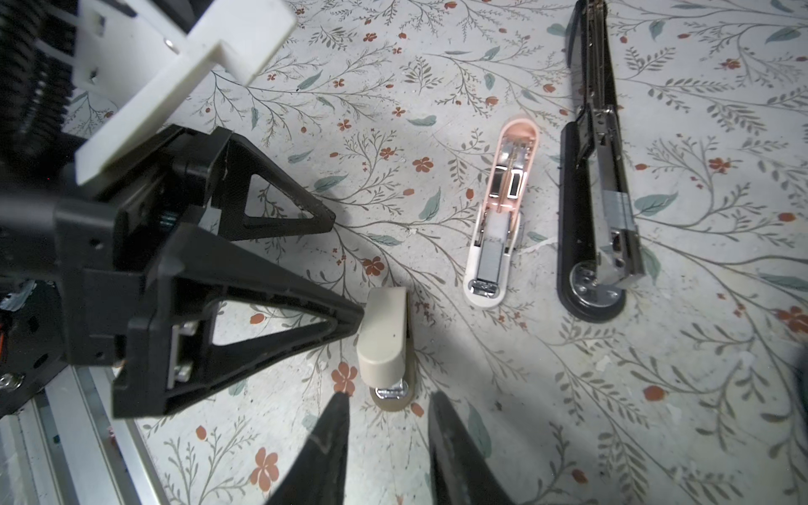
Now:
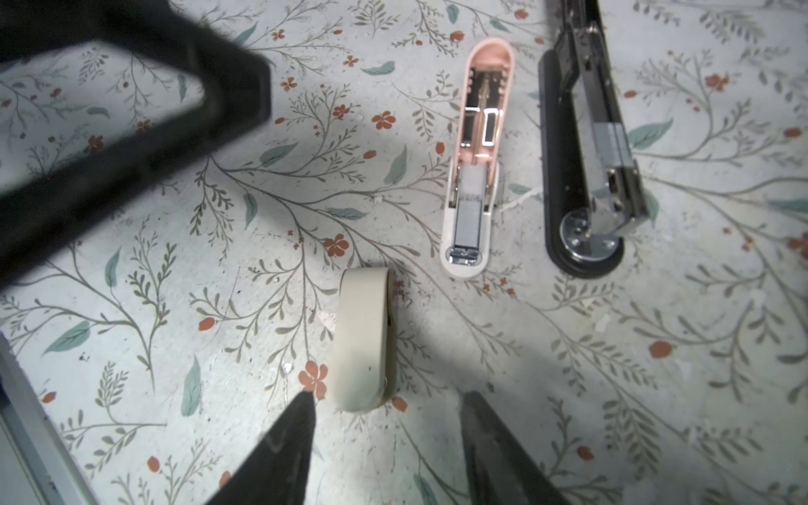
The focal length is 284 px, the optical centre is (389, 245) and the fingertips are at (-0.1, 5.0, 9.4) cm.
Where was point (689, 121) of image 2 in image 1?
[693, 196]
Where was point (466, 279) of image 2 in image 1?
[484, 309]
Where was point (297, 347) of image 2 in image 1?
[332, 348]
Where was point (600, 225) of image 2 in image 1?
[605, 277]
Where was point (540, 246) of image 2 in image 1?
[552, 289]
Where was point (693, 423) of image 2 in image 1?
[680, 463]
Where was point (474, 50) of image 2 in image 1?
[507, 125]
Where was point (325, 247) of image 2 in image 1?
[364, 266]
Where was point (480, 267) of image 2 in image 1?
[497, 300]
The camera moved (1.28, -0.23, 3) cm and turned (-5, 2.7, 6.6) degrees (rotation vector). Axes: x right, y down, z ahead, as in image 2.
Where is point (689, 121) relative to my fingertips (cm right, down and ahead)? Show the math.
Same point in image 1: (693, 196)
Lens distortion: small
With the camera's turn undone = (693, 196) rotated by (5, -2.7, -6.6) degrees = (664, 140)
Shift in x = 664 - 689 = -25 px
Pixels from centre = 664 - 389 = 275 px
Depth = (focal length * move right - pixels from centre * move ahead) / shift = (284 * 1.28 - 275 * 3) / (-25) = (363.52 - 825) / (-25) = -461.48 / (-25) = 18.5 cm
Right of the camera ≈ 19.7 cm
Down from the camera ≈ -7.5 cm
Offset = (right, down, depth) - fingertips = (19.7, -7.5, 18.5) - (-0.1, 5.0, 9.4) = (19.8, -12.5, 9.1) cm
If I closed now, would that point be between the fingertips? no
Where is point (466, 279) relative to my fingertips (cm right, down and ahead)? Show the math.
Same point in image 1: (484, 309)
Lens distortion: small
With the camera's turn undone = (484, 309) rotated by (5, -2.7, -6.6) degrees = (473, 273)
Shift in x = 473 - 466 = 7 px, too small to triangulate
Depth by eye ≈ 16.2 cm
Right of the camera = (x - centre x) * depth / focal length = (466 - 389) * 16.2 / 284 = 4.4 cm
Down from the camera = (y - centre y) * depth / focal length = (279 - 245) * 16.2 / 284 = 1.9 cm
Offset = (right, down, depth) - fingertips = (4.4, 1.9, 16.2) - (-0.1, 5.0, 9.4) = (4.5, -3.1, 6.8) cm
If I closed now, would that point be between the fingertips? no
